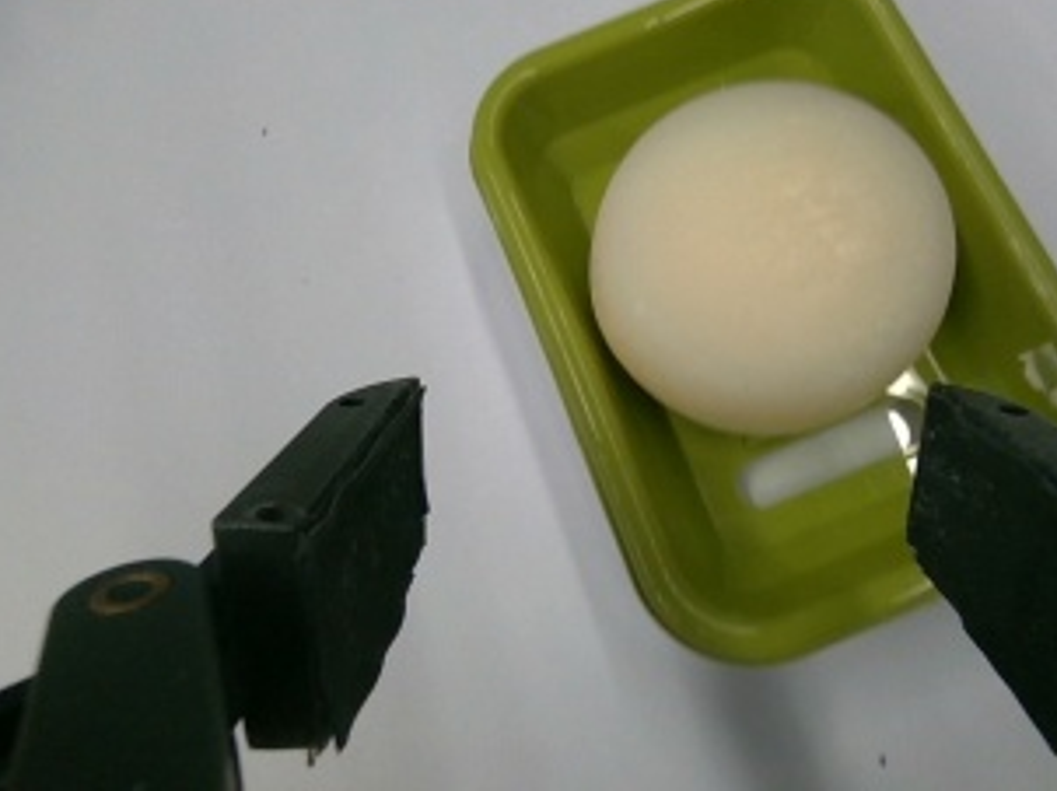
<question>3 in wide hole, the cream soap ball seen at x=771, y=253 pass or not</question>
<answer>yes</answer>
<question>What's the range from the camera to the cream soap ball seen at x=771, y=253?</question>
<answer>5.1 in</answer>
